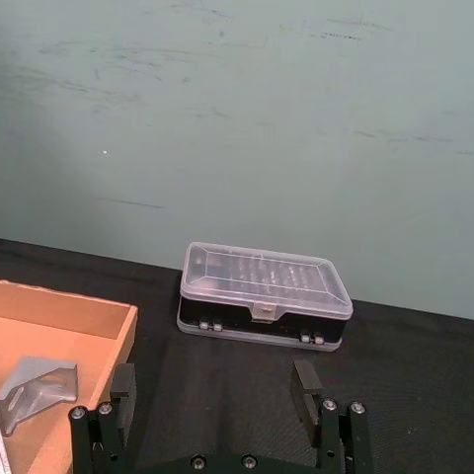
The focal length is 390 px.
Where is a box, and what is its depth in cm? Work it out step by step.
Position in the image: (254, 295)
Opposite edges: (180, 286), (352, 308)
Size in pixels = sqrt((352 - 180)^2 + (308 - 286)^2) = 173 px
Actual size ≈ 15.5 cm
Depth = focal length * actual size / size in pixels = 390 * 15.5 / 173 = 34.9 cm
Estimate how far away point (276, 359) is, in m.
0.349
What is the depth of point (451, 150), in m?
0.591
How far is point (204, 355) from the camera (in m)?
0.342
